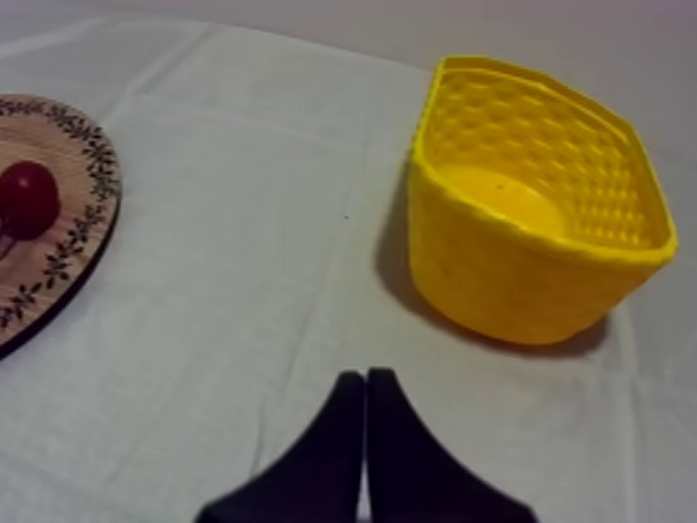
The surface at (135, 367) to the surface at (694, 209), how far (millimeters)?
~601 mm
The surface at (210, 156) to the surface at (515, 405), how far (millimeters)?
~296 mm
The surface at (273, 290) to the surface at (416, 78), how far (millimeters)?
~356 mm
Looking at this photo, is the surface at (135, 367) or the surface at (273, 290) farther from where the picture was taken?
The surface at (273, 290) is the farther one.
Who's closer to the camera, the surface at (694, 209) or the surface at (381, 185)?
That's the surface at (381, 185).
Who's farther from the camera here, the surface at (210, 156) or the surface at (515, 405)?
The farther one is the surface at (210, 156).
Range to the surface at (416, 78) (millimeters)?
The surface at (416, 78) sits about 589 mm away.
